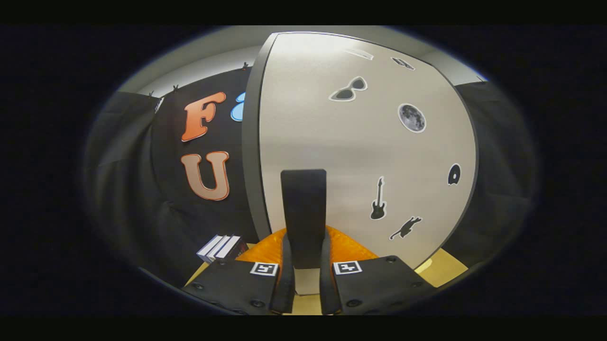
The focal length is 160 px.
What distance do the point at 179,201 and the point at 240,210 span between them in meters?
0.441

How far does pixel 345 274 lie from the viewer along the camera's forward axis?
6.3 cm

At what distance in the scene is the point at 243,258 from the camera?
8.5 centimetres

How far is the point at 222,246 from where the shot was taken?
14.95 inches

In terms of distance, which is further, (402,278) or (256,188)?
(256,188)

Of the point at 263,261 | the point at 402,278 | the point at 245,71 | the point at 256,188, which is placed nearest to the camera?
the point at 402,278

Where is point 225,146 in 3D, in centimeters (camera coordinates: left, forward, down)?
(39.9, 67.3, -16.9)

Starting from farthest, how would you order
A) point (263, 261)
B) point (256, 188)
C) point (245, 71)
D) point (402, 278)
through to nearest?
point (245, 71), point (256, 188), point (263, 261), point (402, 278)

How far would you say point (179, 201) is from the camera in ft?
2.280

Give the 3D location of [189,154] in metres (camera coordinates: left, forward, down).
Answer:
(0.649, 0.674, -0.140)

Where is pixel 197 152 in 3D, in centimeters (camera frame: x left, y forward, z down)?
(58.4, 67.4, -15.0)

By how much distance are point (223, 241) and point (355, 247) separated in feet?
1.559

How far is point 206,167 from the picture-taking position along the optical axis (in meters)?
0.681

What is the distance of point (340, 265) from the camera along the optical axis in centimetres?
7.2

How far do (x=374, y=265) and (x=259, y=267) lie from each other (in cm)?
6.5

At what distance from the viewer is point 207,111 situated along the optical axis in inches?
25.69

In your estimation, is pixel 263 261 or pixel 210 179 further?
pixel 210 179

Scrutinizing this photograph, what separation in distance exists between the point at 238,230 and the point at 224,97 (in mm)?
826

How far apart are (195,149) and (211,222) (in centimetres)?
47.4

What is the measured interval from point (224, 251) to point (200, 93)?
0.961 m

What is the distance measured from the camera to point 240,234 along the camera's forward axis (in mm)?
726

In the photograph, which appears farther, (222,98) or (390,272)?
(222,98)

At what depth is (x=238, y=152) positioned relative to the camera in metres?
0.674
